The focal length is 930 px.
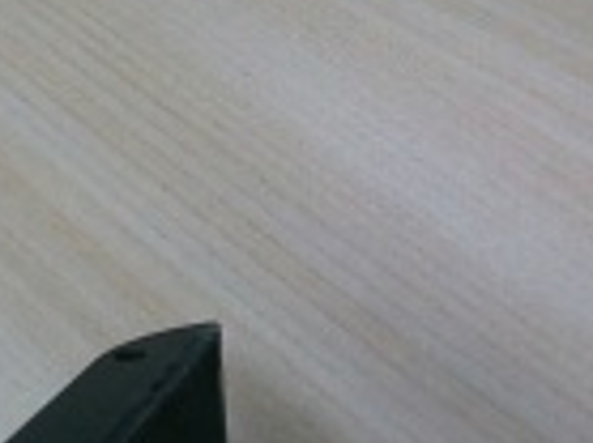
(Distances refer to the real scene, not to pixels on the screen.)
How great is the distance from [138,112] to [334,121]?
28 mm

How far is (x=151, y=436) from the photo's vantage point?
0.07 m

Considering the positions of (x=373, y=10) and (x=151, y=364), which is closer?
(x=151, y=364)

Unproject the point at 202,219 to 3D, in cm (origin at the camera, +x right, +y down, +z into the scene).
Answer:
(-1.2, 0.0, 12.9)

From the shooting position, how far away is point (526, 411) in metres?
0.10

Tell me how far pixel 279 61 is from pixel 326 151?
0.062ft

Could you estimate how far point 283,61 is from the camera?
0.469 ft

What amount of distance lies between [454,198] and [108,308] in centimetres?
4.7

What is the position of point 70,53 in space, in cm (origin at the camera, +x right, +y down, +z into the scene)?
(-3.3, -2.5, 15.1)

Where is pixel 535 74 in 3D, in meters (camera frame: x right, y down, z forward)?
(0.035, -0.022, 0.134)

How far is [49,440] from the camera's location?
6.9cm

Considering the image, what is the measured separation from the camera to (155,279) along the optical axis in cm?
12.4

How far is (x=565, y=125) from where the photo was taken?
128 mm

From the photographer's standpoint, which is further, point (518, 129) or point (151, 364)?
point (518, 129)

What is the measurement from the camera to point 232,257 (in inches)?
4.88

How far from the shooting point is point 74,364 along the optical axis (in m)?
0.12

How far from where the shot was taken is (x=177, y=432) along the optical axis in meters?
0.08

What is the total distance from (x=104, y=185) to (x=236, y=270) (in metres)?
0.02

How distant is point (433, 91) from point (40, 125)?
5.6cm
